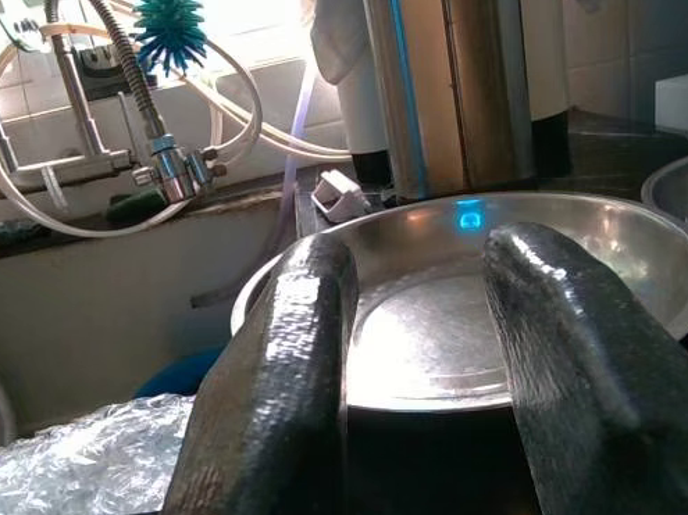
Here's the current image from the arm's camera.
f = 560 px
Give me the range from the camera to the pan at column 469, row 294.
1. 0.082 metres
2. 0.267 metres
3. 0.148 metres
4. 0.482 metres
2. 0.267 metres
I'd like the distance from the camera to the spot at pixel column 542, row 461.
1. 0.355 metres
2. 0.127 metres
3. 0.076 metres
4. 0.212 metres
3. 0.076 metres
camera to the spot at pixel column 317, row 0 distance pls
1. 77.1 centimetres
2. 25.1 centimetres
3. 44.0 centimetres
3. 44.0 centimetres
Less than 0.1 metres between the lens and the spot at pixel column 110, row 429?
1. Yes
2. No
2. No
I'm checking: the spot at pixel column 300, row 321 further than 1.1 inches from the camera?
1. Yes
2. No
1. Yes
